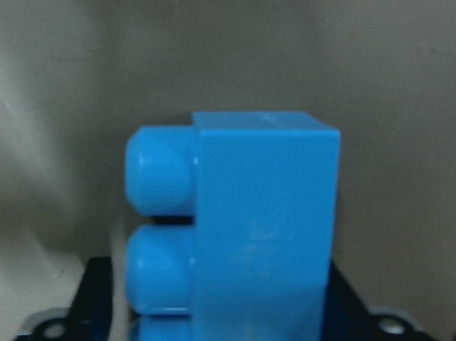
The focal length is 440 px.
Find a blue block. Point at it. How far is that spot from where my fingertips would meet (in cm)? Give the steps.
Where the fingertips would meet: pixel (212, 273), depth: about 16.0 cm
Blue block: pixel (243, 274), depth: about 12.4 cm
Forward = object depth - fingertip depth = 12.4 - 16.0 = -3.6 cm
Right of the fingertips: about 0.6 cm
Down from the fingertips: about -1.2 cm
Straight-line distance = sqrt(forward^2 + right^2 + down^2) = sqrt((-3.6)^2 + 0.6^2 + (-1.2)^2) = 3.8 cm
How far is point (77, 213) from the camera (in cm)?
15.3
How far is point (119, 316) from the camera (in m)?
0.11
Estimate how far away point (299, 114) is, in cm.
14.7
